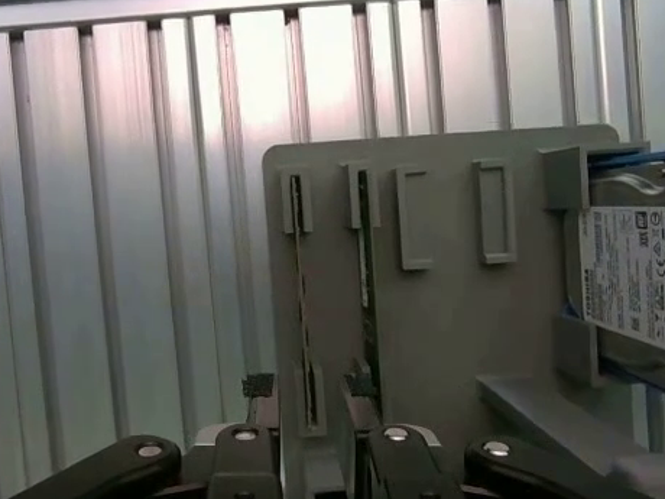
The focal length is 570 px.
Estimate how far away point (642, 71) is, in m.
0.333
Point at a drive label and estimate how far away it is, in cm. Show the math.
Pixel: (631, 248)
Edge pixels: (628, 207), (633, 337)
Apparent span = sqrt((633 - 628)^2 + (337 - 207)^2) = 130 px
Actual span: about 6.1 cm
Distance from the camera = focal length * actual span / apparent span = 570 * 6.1 / 130 = 26.7 cm
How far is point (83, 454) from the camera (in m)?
0.328
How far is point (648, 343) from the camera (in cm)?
25.3
